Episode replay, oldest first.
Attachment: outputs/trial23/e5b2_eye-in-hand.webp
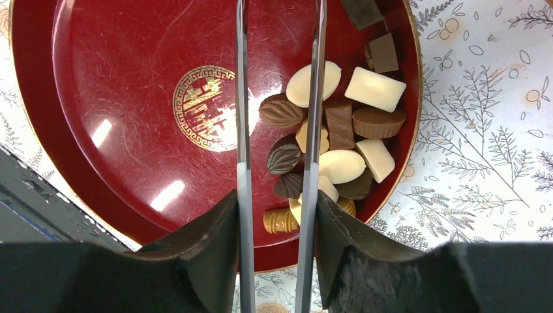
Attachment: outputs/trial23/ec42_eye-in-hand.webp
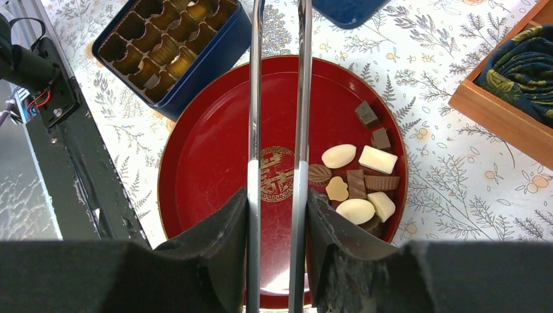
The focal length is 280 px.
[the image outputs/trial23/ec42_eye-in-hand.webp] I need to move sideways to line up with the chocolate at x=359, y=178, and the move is 8.8 cm right.
